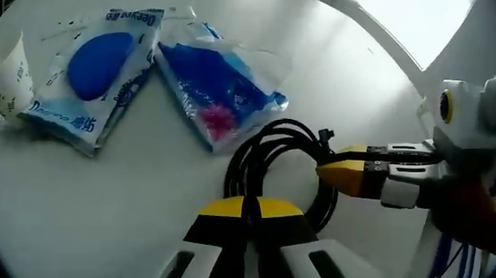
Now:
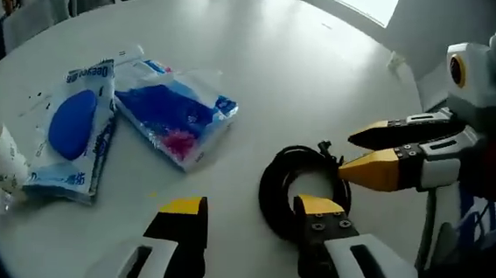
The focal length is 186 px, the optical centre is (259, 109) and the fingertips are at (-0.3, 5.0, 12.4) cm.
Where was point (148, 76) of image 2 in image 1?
[204, 38]
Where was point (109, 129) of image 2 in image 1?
[140, 81]
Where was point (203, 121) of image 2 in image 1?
[251, 105]
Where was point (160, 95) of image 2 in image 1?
[211, 62]
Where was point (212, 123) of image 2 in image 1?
[261, 111]
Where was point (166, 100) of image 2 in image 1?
[217, 69]
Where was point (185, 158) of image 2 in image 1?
[219, 138]
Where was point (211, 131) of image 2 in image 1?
[257, 119]
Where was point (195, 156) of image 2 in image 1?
[230, 139]
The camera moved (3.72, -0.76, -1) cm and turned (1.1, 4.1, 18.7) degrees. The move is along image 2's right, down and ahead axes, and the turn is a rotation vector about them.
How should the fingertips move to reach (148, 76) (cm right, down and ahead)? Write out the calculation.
Same point in image 1: (204, 38)
Lens distortion: too large to triangulate
Depth by eye ≈ 21.2 cm
Right of the camera ≈ -14.8 cm
Down from the camera ≈ -4.4 cm
From the fingertips = (right, down, depth) - fingertips = (-14.8, -4.4, 21.2) - (-0.3, 5.0, 12.4) = (-14.5, -9.4, 8.8) cm
Between the fingers? no
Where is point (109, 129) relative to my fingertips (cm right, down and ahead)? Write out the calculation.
Same point in image 1: (140, 81)
Lens distortion: too large to triangulate
Depth by eye ≈ 16.8 cm
Right of the camera ≈ -18.0 cm
Down from the camera ≈ 2.4 cm
From the fingertips = (right, down, depth) - fingertips = (-18.0, 2.4, 16.8) - (-0.3, 5.0, 12.4) = (-17.7, -2.6, 4.4) cm
Between the fingers? no
